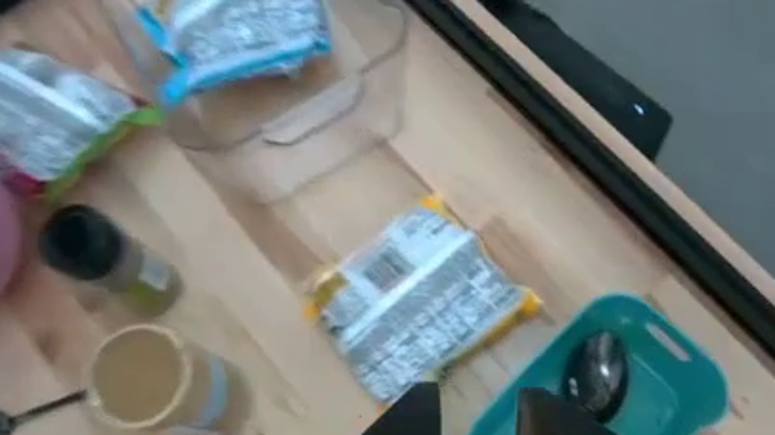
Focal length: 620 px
fingertips to the jar at (88,248) along approach axis: 260 mm
the spoon at (596,376) lateral offset relative to the gripper: 102 mm right
forward reach from the jaw tips to the spoon at (596,376): 271 mm
the jar at (88,248) L/R of the jaws: Left
